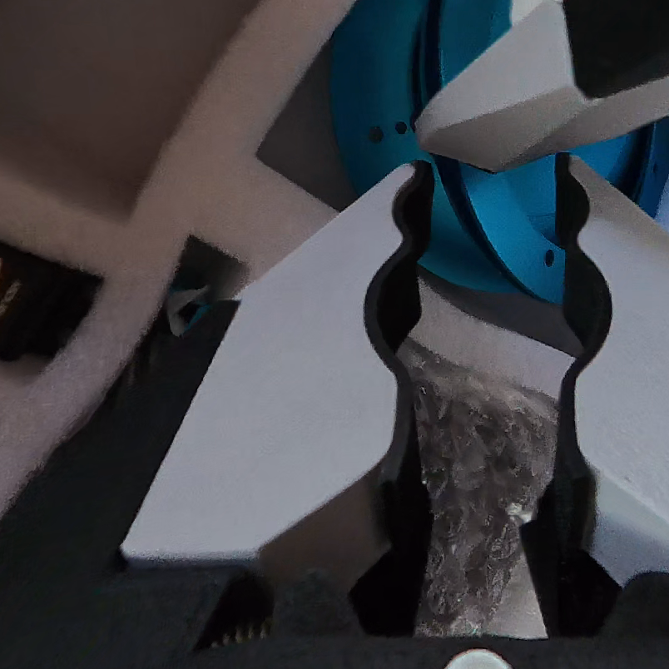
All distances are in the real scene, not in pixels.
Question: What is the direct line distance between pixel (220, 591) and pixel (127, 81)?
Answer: 14.2 centimetres

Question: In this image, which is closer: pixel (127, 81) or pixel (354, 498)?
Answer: Pixel (354, 498)

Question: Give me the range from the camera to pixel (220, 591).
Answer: 6.9 centimetres

